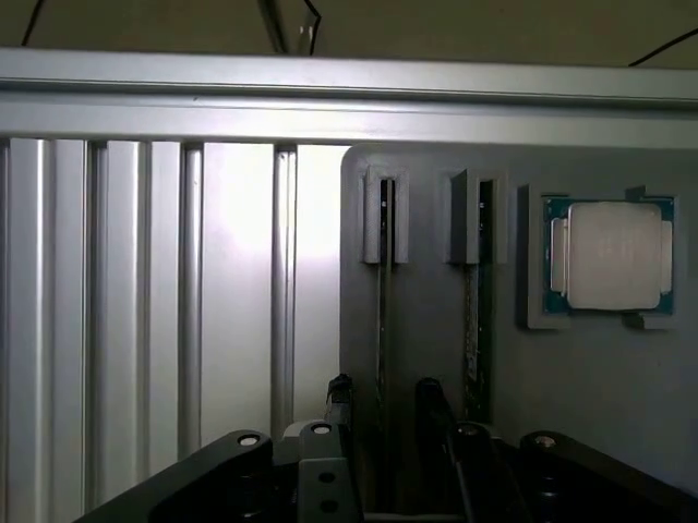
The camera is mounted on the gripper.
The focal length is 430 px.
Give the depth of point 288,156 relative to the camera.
That's 18.4 cm.
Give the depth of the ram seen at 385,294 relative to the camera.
That's 16.9 cm.
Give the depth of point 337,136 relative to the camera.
That's 18.1 cm.
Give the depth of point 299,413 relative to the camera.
That's 18.0 cm.
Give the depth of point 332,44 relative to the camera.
That's 103.7 cm.
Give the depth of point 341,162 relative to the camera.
That's 18.0 cm.
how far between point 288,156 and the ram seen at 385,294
roughly 7.3 cm
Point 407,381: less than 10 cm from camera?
nope
